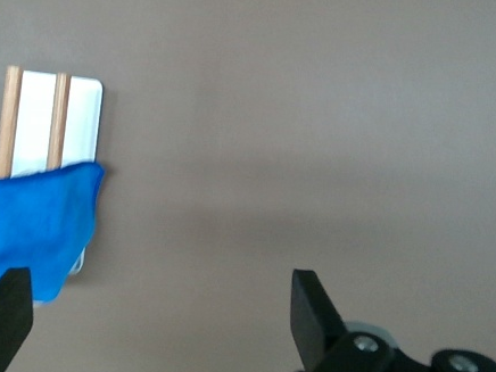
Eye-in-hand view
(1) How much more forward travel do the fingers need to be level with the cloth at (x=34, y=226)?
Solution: 27.8 centimeters.
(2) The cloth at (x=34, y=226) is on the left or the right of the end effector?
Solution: Left.
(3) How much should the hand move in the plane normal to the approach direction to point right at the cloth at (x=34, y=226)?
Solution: Left 14.7 centimeters, down 6.1 centimeters.
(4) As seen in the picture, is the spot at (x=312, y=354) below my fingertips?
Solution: Yes.
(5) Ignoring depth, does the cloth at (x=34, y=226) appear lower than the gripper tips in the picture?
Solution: No.
